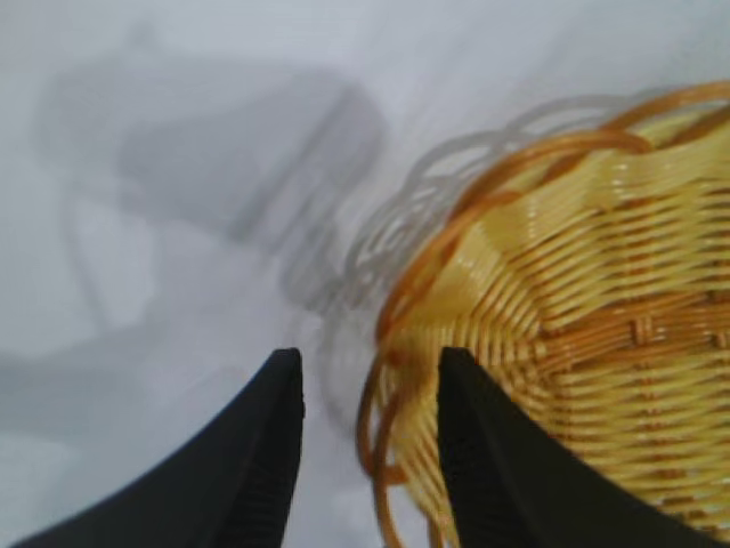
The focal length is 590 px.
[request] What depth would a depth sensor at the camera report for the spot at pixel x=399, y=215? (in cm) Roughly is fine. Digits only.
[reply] 18
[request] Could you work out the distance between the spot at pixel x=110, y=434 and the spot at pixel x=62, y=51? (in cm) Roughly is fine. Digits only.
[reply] 12
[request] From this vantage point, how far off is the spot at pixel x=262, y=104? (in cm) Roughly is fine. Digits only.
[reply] 17
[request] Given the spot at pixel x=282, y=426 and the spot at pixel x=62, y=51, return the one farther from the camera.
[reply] spot at pixel x=62, y=51
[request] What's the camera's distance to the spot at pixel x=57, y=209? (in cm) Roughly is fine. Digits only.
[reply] 18
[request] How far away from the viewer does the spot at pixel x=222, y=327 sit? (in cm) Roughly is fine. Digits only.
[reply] 19
